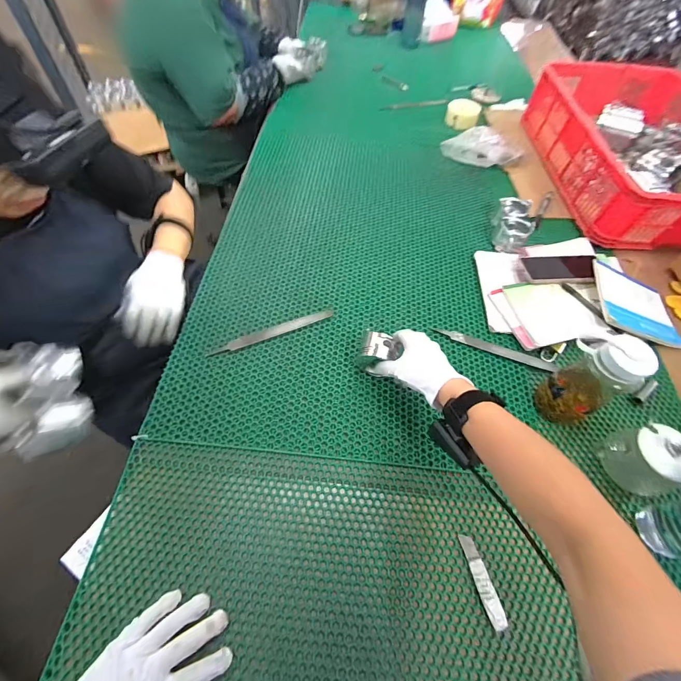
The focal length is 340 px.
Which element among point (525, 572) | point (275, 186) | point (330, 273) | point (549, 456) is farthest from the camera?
point (275, 186)

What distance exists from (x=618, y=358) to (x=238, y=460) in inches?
21.33

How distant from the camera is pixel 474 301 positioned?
692mm

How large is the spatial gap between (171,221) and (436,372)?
1.847ft

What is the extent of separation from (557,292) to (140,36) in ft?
4.28

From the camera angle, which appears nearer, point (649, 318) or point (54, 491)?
point (649, 318)

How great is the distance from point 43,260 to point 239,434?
41.4cm

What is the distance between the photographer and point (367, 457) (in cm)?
52.6

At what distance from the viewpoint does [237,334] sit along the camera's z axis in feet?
2.06

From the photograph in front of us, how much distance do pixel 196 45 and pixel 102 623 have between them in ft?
4.13

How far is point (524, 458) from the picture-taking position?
12.76 inches

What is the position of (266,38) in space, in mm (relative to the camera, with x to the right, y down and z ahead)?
(-263, -1068, 1203)

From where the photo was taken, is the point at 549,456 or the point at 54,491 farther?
the point at 54,491

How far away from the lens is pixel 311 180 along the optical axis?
2.881 feet

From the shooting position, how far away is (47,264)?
545mm

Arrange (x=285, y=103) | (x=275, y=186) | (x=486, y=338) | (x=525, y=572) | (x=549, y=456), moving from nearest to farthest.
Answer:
(x=549, y=456) < (x=525, y=572) < (x=486, y=338) < (x=275, y=186) < (x=285, y=103)

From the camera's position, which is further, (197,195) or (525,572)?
(197,195)

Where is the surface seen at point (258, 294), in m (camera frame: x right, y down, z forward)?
(-0.163, -0.092, 0.675)

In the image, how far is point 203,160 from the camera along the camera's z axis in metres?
1.20

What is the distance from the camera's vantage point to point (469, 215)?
0.83 meters

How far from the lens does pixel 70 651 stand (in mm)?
397

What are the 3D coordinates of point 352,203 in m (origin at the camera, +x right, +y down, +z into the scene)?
(0.029, -0.337, 0.835)

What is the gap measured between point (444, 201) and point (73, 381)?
84.5cm
